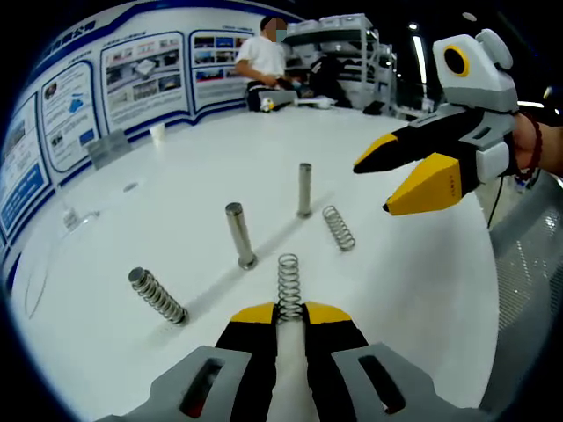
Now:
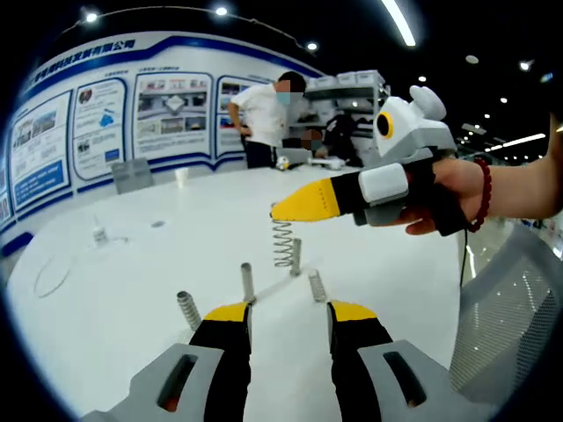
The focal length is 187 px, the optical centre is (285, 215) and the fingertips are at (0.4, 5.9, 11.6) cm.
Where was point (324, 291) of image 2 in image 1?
[351, 234]
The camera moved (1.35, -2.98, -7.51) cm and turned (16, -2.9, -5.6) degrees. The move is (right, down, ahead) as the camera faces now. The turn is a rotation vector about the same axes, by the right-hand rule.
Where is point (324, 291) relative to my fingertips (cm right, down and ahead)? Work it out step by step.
Match in image 1: (351, 234)
Lens distortion: small
Without the rotation = (351, 234) rotated by (-16, 2.9, 5.6) degrees = (362, 298)
Shift in x = 362 - 324 = 38 px
Pixels from centre = 362 - 285 = 77 px
Depth = (focal length · move right - pixels from centre · move ahead) / shift = (187 · 1.35 - 77 · (-7.51)) / 38 = (252.45 - (-578.27)) / 38 = 830.72 / 38 = 21.9 cm
Right of the camera ≈ 4.9 cm
Down from the camera ≈ 9.6 cm
From the fingertips = (right, down, depth) - fingertips = (4.9, 9.6, 21.9) - (0.4, 5.9, 11.6) = (4.5, 3.7, 10.3) cm
Would closing now pinch that exact spot? no
